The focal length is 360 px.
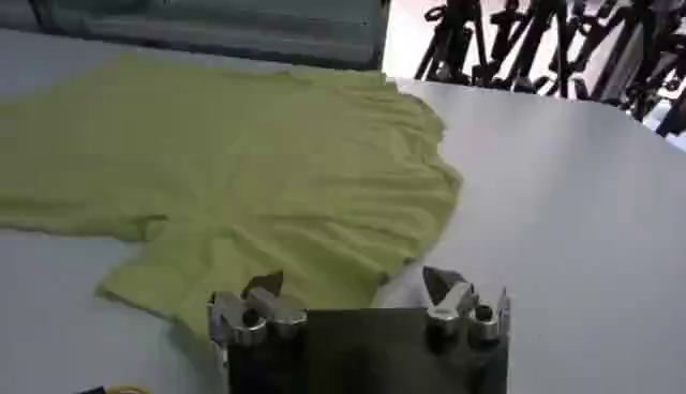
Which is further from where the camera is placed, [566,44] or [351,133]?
[566,44]

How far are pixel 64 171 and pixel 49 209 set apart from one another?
0.054 metres

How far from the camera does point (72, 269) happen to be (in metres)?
0.220

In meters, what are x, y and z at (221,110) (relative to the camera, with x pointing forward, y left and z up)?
(0.434, 0.154, 0.114)

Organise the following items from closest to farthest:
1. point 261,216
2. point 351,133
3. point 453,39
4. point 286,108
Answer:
point 261,216, point 351,133, point 286,108, point 453,39

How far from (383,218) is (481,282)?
0.088 meters

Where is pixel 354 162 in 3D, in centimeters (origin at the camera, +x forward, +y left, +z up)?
(35.6, -0.7, 4.2)

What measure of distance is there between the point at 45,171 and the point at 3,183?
0.027 metres

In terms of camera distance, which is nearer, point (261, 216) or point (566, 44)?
point (261, 216)

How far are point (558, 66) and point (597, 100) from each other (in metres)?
0.169

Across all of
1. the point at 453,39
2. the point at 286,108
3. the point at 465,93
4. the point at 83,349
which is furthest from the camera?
the point at 453,39

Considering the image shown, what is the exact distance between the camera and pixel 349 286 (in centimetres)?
23.0

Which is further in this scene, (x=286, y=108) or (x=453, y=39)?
(x=453, y=39)

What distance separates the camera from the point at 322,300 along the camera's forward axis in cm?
21.9

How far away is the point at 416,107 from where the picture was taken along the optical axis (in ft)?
1.609

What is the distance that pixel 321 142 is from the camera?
1.261 feet

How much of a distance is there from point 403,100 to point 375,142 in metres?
0.155

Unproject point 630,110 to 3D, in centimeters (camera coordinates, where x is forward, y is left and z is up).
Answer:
(111.4, -90.0, 29.5)

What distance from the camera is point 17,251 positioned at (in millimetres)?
228

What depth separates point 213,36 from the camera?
1.085 metres

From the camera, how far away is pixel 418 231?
0.908 ft

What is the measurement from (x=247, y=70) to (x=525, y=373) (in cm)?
56.1

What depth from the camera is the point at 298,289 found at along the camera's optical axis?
0.734 feet
